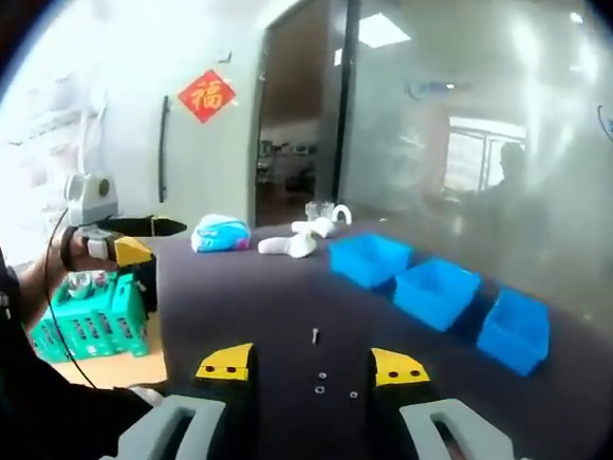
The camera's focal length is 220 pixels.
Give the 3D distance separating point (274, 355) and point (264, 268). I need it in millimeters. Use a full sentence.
The estimated distance from point (264, 268) to point (274, 355) is 232 mm.
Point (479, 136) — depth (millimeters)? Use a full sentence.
The photo places point (479, 136) at a depth of 436 mm.
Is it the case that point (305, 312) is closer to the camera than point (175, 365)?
no
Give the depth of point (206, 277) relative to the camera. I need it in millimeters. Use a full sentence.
Along the camera's viewing axis, point (206, 277) is 392 mm out.
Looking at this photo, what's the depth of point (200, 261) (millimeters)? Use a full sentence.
Point (200, 261) has a depth from the camera of 451 mm.
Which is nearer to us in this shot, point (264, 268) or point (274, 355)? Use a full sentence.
Of point (264, 268) and point (274, 355), the one in front from the camera's view is point (274, 355).
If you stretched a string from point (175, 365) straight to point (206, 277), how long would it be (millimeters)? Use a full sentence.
The real-world distance between point (175, 365) and point (206, 277) is approximately 213 mm.
